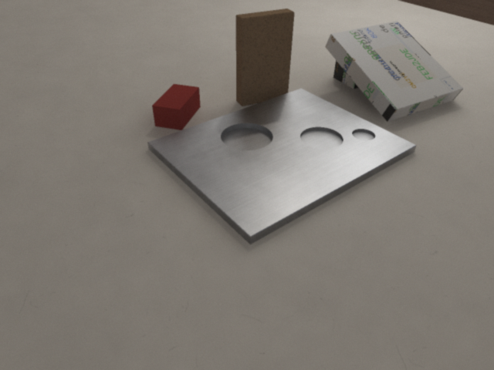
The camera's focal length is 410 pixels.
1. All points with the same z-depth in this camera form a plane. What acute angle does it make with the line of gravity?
38 degrees
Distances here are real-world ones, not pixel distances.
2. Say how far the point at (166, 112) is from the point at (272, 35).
0.145 metres
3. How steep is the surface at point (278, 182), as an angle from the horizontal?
0 degrees
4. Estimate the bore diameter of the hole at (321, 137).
0.044 metres
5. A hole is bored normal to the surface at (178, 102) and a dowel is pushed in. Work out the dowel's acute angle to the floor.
90 degrees
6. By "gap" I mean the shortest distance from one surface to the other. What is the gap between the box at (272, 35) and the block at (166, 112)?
0.045 metres
